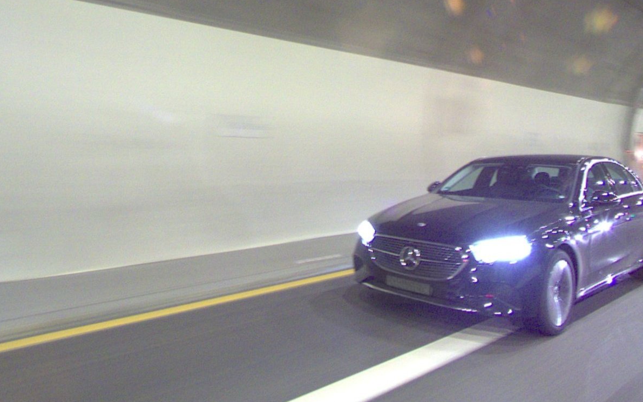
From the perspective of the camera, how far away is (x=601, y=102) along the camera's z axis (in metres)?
17.9

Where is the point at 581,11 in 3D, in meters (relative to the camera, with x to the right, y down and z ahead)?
(6.36, -4.49, 13.56)

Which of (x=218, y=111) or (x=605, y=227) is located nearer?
(x=605, y=227)

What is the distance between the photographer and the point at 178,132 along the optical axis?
22.8 feet

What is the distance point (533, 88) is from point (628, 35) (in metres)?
4.56

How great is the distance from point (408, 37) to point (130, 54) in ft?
18.2

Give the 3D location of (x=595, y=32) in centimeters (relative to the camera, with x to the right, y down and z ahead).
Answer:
(720, -433, 1469)

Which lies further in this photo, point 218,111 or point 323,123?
point 323,123

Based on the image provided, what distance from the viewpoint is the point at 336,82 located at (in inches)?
355

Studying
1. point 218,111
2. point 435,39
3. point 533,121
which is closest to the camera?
point 218,111

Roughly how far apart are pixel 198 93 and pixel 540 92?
1050cm

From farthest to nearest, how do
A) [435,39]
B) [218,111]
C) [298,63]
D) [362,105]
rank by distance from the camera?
1. [435,39]
2. [362,105]
3. [298,63]
4. [218,111]

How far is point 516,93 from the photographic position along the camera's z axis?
538 inches

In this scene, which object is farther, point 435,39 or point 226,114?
point 435,39

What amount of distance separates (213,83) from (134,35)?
132 centimetres

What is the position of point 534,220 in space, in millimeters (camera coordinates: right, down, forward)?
(1714, 139, 4595)

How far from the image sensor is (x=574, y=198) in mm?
5503

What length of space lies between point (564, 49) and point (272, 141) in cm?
996

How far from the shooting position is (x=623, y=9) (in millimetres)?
14889

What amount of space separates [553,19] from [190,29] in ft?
31.8

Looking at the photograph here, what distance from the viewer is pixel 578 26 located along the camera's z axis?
14038 millimetres

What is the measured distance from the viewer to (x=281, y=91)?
322 inches

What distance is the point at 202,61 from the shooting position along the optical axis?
7057 millimetres
